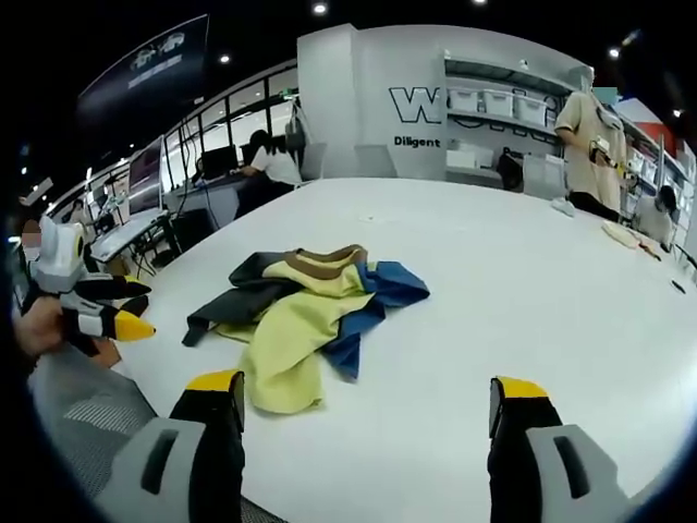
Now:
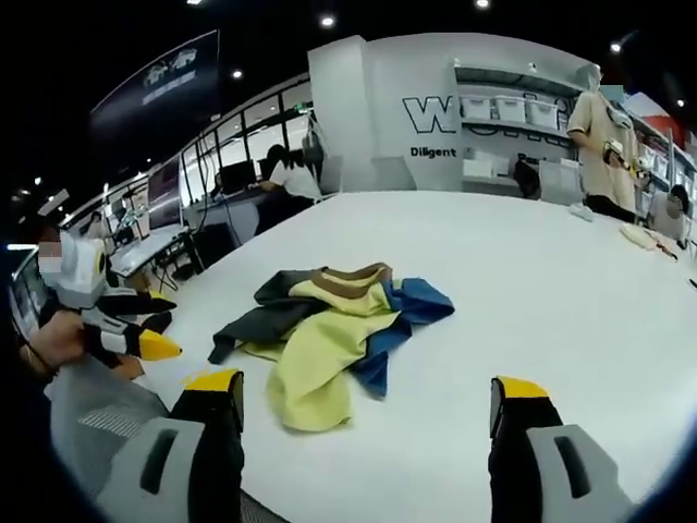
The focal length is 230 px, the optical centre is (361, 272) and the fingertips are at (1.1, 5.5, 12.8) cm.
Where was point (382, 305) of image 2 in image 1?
[356, 287]
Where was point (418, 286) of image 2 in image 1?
[393, 268]
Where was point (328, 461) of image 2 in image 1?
[299, 444]
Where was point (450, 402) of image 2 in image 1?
[425, 386]
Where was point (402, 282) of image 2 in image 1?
[377, 265]
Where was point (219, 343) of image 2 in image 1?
[193, 325]
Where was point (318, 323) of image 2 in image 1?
[291, 303]
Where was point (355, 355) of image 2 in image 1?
[327, 336]
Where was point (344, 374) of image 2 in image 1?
[316, 355]
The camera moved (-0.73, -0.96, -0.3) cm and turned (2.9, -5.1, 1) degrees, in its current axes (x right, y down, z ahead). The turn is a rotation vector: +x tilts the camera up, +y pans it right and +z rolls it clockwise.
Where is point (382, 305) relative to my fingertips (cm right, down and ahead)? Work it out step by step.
Match in image 1: (356, 287)
Lens distortion: small
Corrected for the turn = (356, 287) rotated by (-2.9, 5.1, -1) degrees = (377, 299)
Shift in y = 299 - 305 = -6 px, too small to triangulate
Estimated depth: about 29.0 cm
Right of the camera = (x - centre x) * depth / focal length = (382 - 361) * 29.0 / 230 = 2.6 cm
Down from the camera = (y - centre y) * depth / focal length = (305 - 272) * 29.0 / 230 = 4.2 cm
From the fingertips = (right, down, depth) - fingertips = (2.6, 4.2, 29.0) - (1.1, 5.5, 12.8) = (1.5, -1.3, 16.2) cm
Between the fingers? no
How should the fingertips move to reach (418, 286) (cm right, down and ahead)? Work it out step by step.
Match in image 1: (393, 268)
Lens distortion: small
Corrected for the turn = (393, 268) rotated by (-2.9, 5.1, -1) degrees = (414, 279)
Shift in y = 279 - 286 = -7 px, too small to triangulate
Estimated depth: about 32.0 cm
Right of the camera: about 8.1 cm
Down from the camera: about 1.9 cm
From the fingertips = (right, down, depth) - fingertips = (8.1, 1.9, 32.0) - (1.1, 5.5, 12.8) = (7.0, -3.6, 19.2) cm
Between the fingers? no
